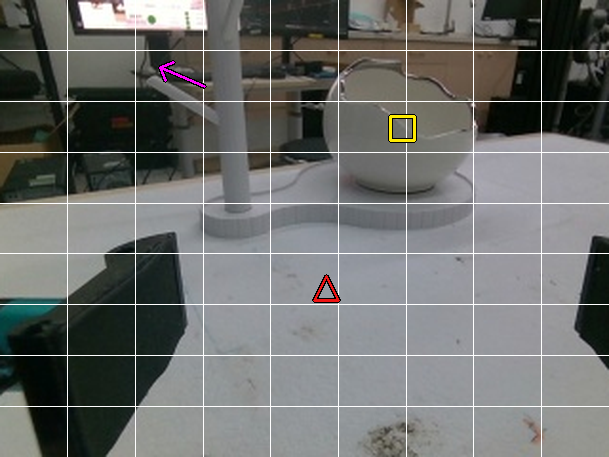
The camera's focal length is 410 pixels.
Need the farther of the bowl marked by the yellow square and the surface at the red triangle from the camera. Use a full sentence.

Looking at the bowl marked by the yellow square and the surface at the red triangle, the one further back is the bowl marked by the yellow square.

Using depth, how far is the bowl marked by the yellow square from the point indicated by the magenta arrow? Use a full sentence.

Measured point to point, the bowl marked by the yellow square and the point indicated by the magenta arrow are 163.2 cm apart.

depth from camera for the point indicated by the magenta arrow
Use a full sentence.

The range from the camera to the point indicated by the magenta arrow is 169.8 cm.

